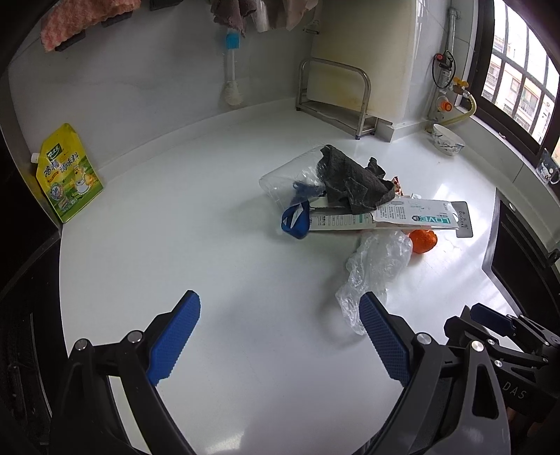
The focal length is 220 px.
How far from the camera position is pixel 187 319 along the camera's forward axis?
92 millimetres

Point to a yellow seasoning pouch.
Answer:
(68, 173)

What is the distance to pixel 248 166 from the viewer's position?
358 millimetres

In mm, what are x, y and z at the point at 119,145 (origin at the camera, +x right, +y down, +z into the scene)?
(-330, -184, 320)

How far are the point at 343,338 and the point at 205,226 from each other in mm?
217

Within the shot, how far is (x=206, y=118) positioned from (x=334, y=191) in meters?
0.37

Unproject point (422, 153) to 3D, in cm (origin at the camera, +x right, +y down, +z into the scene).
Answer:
(37.1, -21.0, 43.9)

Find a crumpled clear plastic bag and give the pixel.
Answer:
(376, 271)

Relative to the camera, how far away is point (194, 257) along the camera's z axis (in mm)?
244

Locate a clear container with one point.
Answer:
[285,177]

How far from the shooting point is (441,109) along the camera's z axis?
44.7 centimetres

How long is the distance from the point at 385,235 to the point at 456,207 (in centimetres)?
11.5

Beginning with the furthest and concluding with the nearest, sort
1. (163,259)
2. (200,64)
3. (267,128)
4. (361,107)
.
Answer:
1. (267,128)
2. (361,107)
3. (200,64)
4. (163,259)

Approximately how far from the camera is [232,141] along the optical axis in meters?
0.41

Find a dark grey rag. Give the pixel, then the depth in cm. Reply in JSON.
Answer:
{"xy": [350, 182], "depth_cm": 21.9}

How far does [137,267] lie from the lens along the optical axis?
0.756 ft

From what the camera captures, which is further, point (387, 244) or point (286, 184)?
point (286, 184)

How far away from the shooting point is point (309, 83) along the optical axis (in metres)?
0.46

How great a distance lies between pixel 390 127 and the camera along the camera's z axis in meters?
0.43

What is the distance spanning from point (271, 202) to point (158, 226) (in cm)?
16.8

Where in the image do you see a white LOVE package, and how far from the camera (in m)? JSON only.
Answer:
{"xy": [420, 219], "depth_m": 0.202}

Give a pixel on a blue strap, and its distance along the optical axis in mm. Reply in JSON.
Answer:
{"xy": [296, 221], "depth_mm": 255}

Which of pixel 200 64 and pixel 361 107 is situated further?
pixel 361 107
